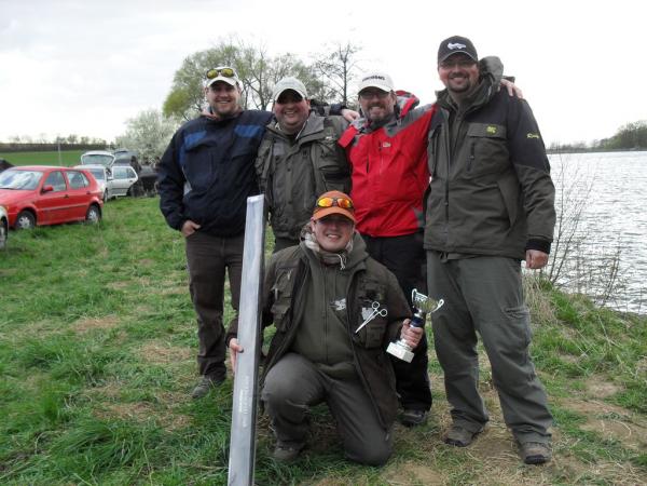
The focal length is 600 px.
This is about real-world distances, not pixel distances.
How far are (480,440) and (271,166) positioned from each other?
2.20 m

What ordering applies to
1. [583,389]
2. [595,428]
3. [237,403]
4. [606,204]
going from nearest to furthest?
1. [237,403]
2. [595,428]
3. [583,389]
4. [606,204]

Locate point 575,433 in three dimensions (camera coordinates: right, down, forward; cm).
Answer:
(159, 120, 381)

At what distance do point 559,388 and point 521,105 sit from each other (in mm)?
2452

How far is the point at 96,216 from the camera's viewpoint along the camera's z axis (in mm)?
15609

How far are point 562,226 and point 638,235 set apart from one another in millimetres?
5013

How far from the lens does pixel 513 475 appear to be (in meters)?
3.28

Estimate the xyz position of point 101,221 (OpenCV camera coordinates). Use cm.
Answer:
(-566, -54, 1546)

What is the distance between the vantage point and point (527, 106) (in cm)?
332

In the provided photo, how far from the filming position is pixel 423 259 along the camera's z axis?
3826 millimetres

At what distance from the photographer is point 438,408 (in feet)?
13.8

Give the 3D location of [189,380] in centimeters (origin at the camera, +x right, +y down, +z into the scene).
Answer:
(-106, 109, 477)

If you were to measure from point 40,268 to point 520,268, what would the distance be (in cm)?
836

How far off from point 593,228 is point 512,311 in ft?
34.6

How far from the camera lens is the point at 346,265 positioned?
3.48 metres

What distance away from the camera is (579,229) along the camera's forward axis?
12258mm

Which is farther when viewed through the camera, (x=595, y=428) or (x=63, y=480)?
(x=595, y=428)

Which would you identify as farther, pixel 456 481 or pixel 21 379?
pixel 21 379

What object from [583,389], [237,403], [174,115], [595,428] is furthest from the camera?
[174,115]

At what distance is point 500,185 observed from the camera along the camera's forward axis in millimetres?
3340

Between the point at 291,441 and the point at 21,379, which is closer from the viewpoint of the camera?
the point at 291,441

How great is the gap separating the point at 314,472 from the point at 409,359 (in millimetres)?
842

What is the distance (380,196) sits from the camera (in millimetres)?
3668
